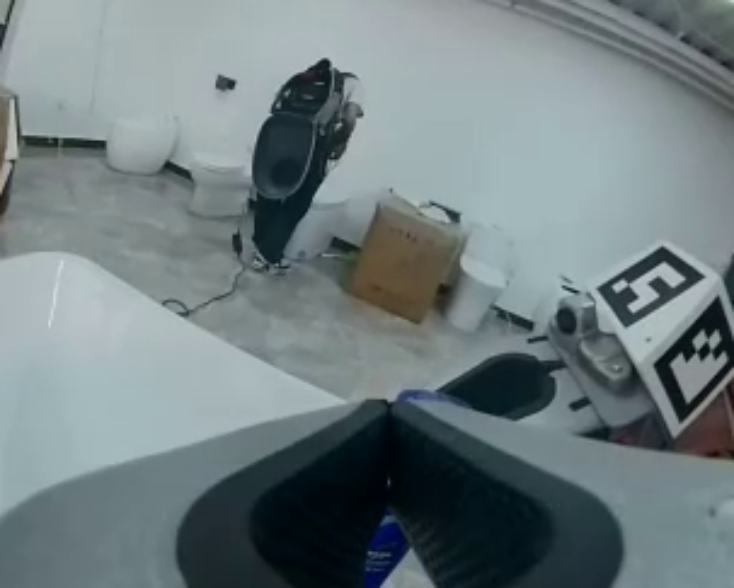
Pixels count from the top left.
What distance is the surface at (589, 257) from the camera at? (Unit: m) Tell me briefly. 2.98m, roughly.
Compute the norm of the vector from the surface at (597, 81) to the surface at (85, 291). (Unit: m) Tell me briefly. That's roughly 3.60m.
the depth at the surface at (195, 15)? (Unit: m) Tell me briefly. 2.91m or so.
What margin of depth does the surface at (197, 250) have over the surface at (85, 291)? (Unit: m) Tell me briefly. Approximately 1.60m.
